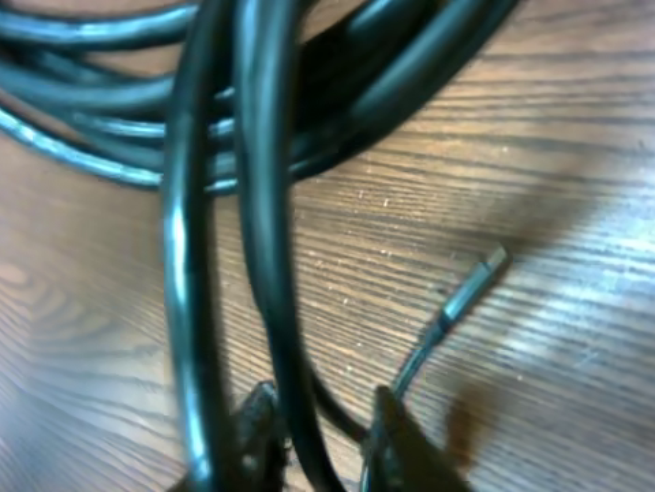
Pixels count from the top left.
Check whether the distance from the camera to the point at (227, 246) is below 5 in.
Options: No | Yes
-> No
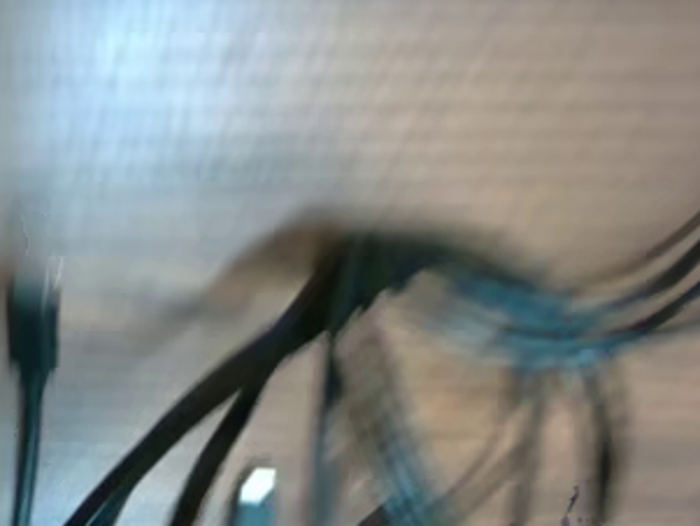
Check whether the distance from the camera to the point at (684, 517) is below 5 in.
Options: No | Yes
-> No
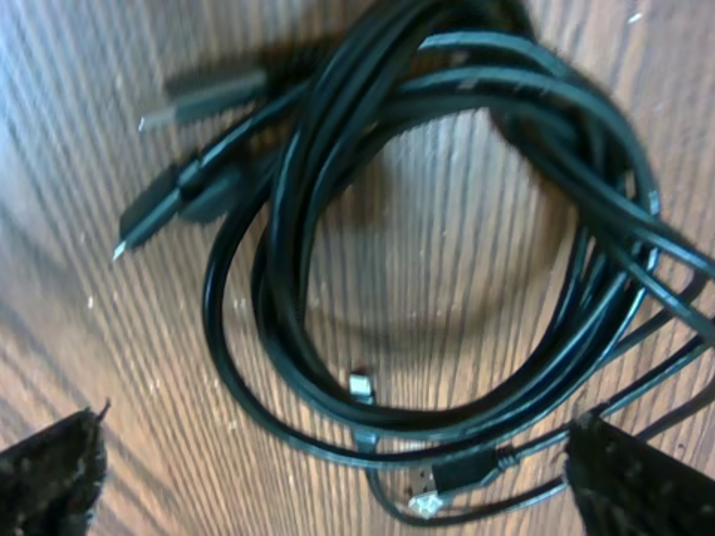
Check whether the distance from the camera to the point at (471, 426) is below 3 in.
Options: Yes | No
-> No
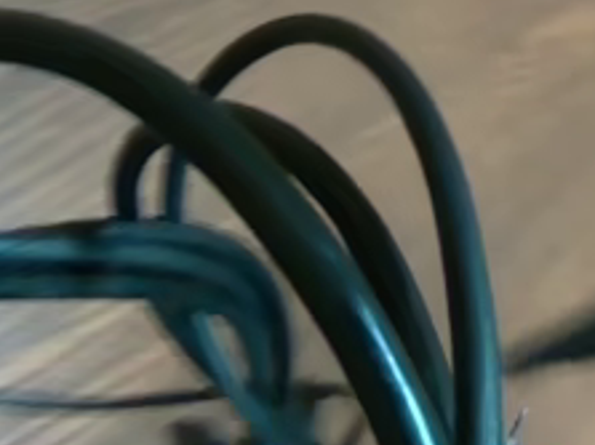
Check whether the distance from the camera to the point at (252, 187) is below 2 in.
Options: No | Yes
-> No
